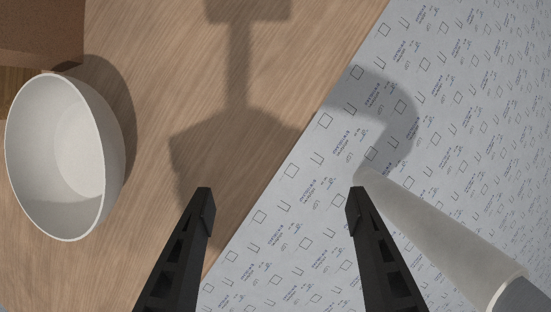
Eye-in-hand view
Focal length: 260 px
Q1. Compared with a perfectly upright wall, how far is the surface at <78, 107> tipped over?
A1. 90°.

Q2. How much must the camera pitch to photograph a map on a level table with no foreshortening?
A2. 10°.

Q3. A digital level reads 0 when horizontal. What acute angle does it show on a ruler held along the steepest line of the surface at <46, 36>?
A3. 90°.

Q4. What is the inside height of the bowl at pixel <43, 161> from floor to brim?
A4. 5 cm.

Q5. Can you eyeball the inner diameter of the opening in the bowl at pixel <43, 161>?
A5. 12 cm.

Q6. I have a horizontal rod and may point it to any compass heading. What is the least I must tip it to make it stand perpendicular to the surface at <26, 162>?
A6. 13°.

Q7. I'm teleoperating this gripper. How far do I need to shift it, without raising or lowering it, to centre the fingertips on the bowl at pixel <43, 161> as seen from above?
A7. 17 cm.

